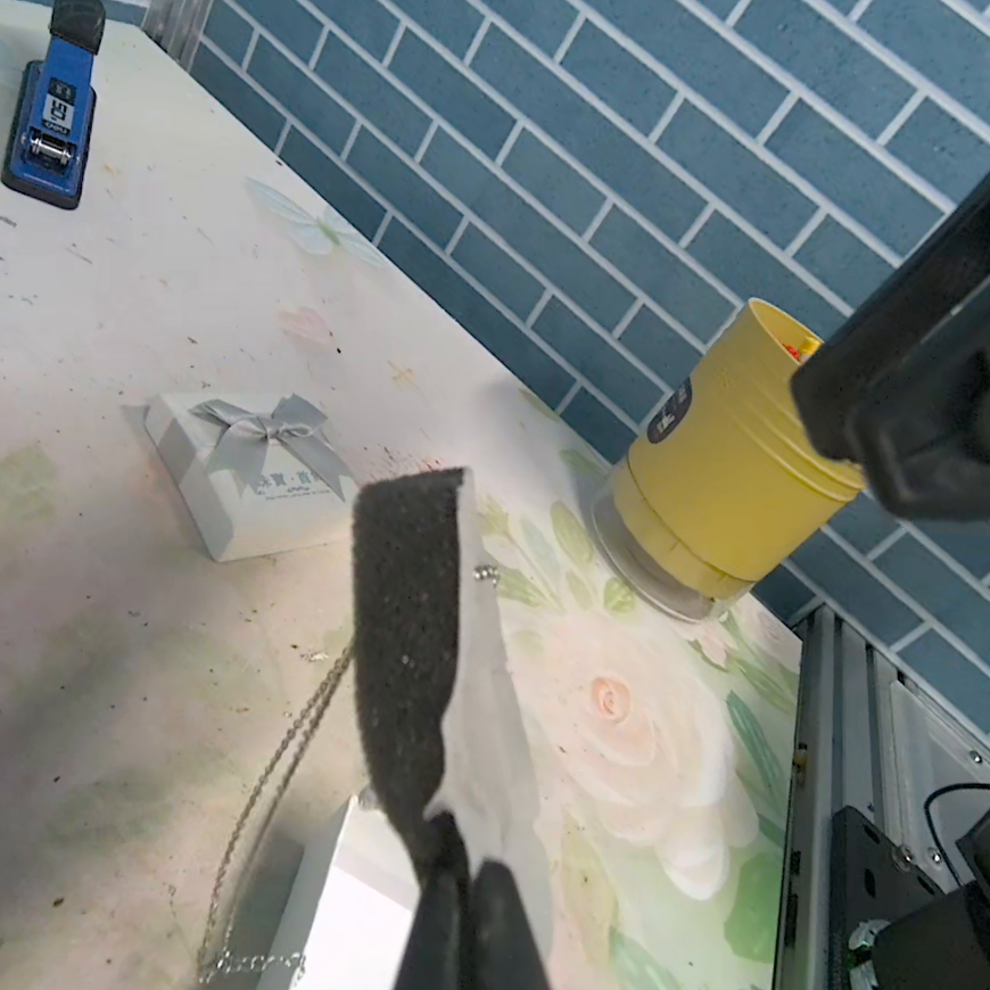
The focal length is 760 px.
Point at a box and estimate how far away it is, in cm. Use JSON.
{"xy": [261, 502], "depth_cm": 30.1}
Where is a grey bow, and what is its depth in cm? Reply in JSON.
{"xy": [291, 427], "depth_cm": 33.8}
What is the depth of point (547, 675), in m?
0.363
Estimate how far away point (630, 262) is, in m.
0.588
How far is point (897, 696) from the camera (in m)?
0.554
